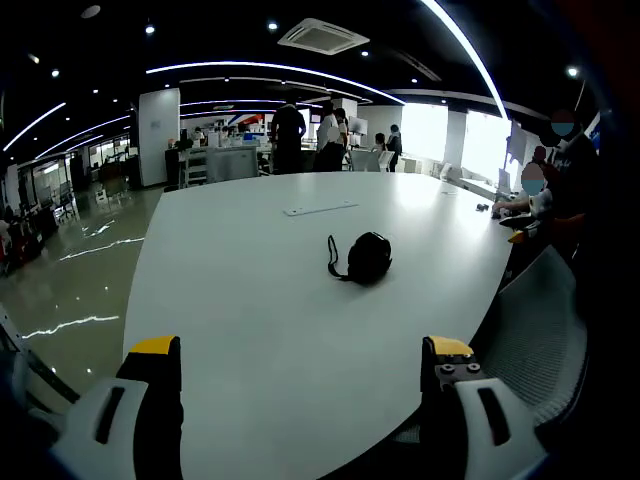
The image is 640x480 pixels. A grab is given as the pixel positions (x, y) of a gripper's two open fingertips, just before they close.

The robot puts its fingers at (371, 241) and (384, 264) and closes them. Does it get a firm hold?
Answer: Yes

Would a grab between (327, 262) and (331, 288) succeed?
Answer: No

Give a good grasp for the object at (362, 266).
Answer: [[348, 247], [393, 253]]

